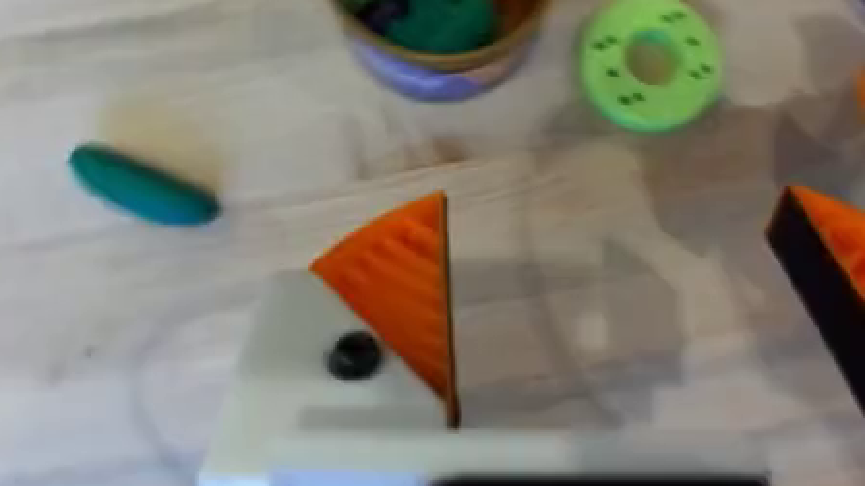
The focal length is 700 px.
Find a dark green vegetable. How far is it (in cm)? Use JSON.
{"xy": [134, 186], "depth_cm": 41.1}
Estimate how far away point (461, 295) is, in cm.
43.3
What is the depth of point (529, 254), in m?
0.44
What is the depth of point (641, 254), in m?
0.44
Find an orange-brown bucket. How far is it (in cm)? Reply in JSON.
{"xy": [453, 78], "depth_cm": 39.9}
